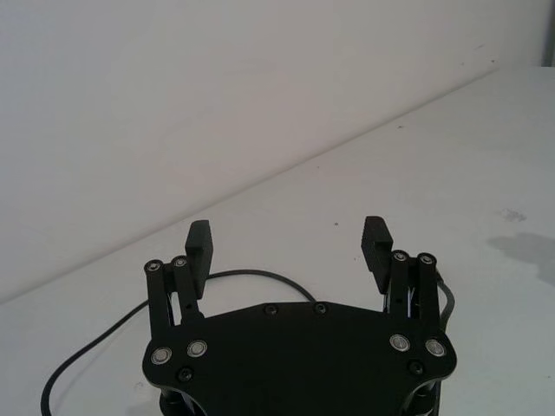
- What distance is pixel [428, 145] from the camera at? No need to be exact.
- 57cm
- What distance is pixel [22, 50] from the camera at? No need to be exact.
- 33cm
- What distance is pixel [525, 237] from the camera at? No need to be exact.
- 35cm
- What distance is pixel [140, 128] from the camera at? No need to be exact.
- 42cm
- What distance is pixel [261, 290] from the camera at? No need to be exact.
- 34cm
